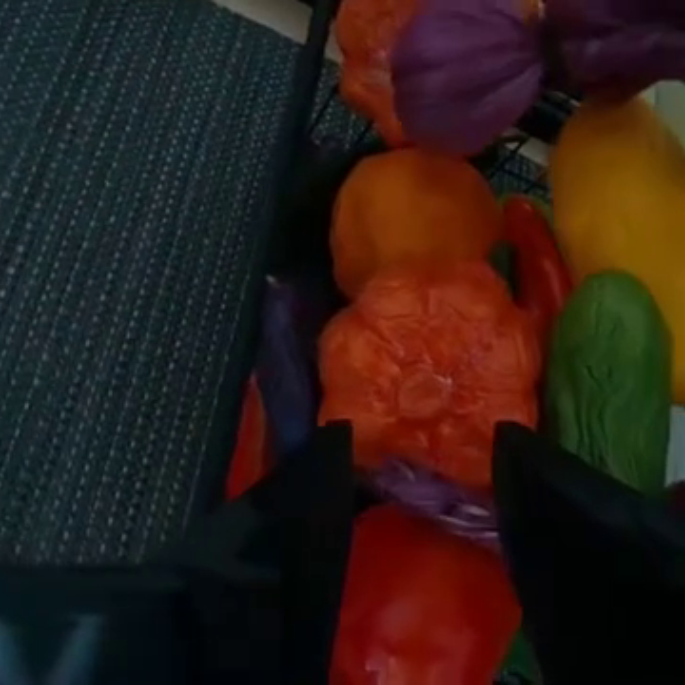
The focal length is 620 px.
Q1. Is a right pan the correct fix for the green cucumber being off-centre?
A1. Yes

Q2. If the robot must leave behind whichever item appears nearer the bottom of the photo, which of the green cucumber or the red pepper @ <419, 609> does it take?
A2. The green cucumber

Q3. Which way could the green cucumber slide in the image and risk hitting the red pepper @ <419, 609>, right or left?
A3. Left

